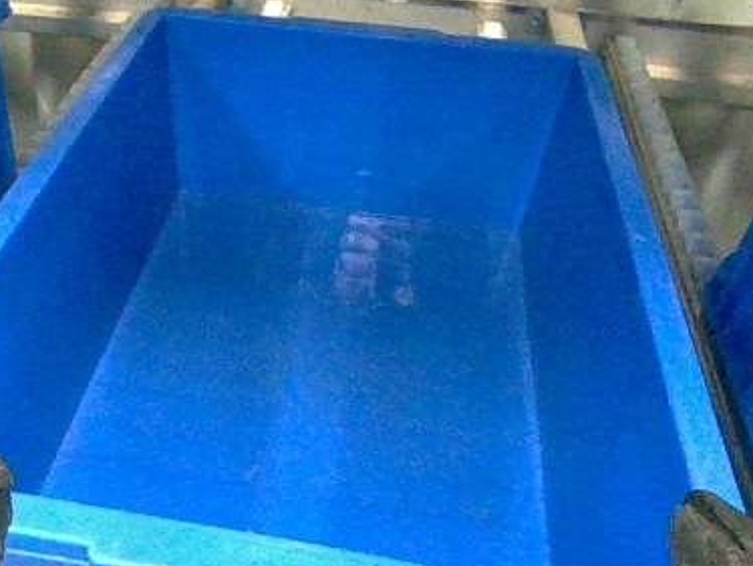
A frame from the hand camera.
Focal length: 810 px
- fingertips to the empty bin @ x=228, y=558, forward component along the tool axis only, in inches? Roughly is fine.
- 5 inches along the approach axis.
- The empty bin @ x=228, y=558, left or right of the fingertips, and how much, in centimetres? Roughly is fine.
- About 2 centimetres to the left, I think.
